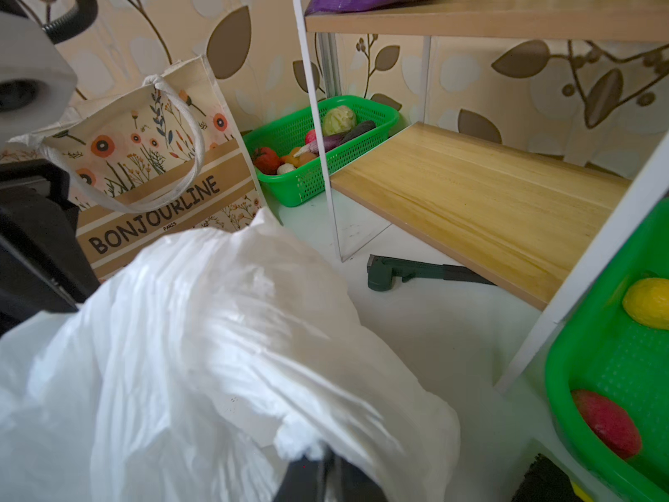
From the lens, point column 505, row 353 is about 36.0 cm away.
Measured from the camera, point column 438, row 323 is 39.9 cm away.
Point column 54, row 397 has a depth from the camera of 8.6 cm.
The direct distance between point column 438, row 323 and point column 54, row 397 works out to 39.3 cm.
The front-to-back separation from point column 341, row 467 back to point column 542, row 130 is 42.7 cm.
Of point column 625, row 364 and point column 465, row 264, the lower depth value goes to point column 465, row 264.
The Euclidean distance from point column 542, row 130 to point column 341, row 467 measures 60.7 cm.
